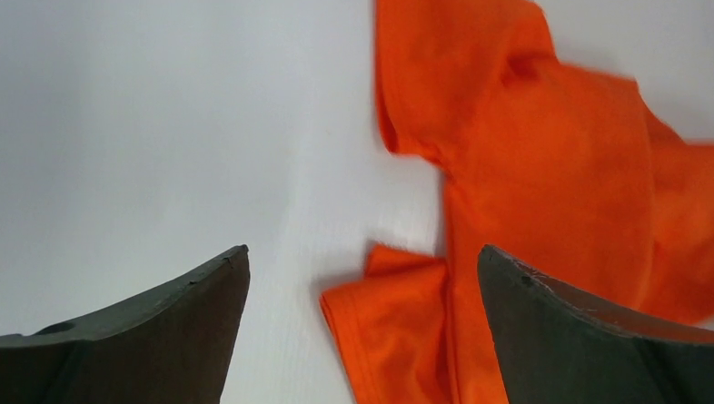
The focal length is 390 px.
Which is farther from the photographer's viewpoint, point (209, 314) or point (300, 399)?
point (300, 399)

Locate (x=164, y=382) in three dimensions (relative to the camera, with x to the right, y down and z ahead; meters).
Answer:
(-0.043, 0.041, 0.088)

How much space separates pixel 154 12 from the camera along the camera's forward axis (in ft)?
0.841

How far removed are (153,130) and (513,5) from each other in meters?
0.264

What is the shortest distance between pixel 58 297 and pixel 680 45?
21.68 inches

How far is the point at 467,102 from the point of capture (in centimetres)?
28.8

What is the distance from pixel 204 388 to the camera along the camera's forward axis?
108 mm

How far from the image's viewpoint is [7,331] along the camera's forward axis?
0.238 meters

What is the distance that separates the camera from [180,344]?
95 mm

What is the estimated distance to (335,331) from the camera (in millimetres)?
278

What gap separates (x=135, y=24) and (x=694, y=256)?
0.485 m

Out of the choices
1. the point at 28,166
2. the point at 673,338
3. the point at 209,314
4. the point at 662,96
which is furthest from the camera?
the point at 662,96

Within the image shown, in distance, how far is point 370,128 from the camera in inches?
11.49

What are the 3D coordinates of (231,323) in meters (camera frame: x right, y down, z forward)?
(-0.042, 0.040, 0.130)

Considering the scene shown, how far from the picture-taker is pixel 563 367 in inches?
3.31

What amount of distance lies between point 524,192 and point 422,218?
0.276ft

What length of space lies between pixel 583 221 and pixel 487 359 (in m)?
0.134

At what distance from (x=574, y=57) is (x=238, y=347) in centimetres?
36.0

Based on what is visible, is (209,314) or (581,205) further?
(581,205)

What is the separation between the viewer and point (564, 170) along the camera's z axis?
303mm

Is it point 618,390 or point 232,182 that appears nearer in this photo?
point 618,390

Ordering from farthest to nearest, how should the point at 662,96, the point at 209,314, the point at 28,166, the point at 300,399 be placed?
1. the point at 662,96
2. the point at 300,399
3. the point at 28,166
4. the point at 209,314

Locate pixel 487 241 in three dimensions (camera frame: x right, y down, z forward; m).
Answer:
(0.101, 0.031, 0.299)
